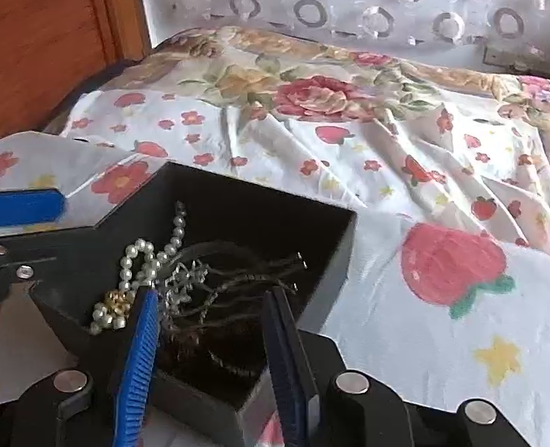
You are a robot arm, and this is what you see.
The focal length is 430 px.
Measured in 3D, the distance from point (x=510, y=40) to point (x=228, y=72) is 135.8 cm.
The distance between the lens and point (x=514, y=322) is 23.3 cm.
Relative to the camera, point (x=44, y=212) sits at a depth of 19.5 cm.
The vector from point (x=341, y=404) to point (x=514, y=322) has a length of 20.9 cm.
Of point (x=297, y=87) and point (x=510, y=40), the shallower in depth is point (x=297, y=87).
